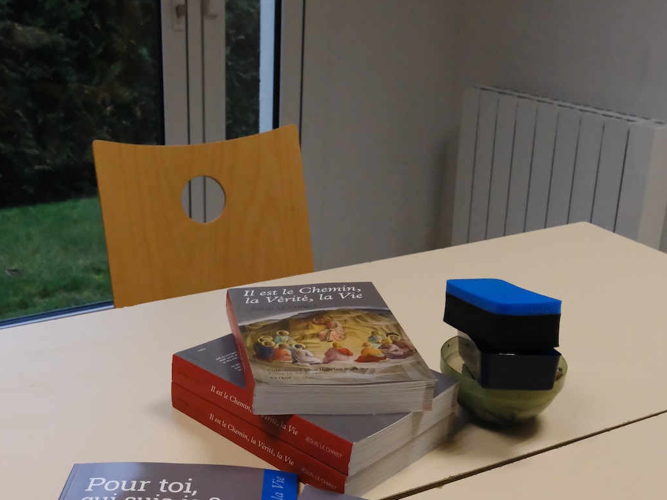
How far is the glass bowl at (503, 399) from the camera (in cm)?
92.7
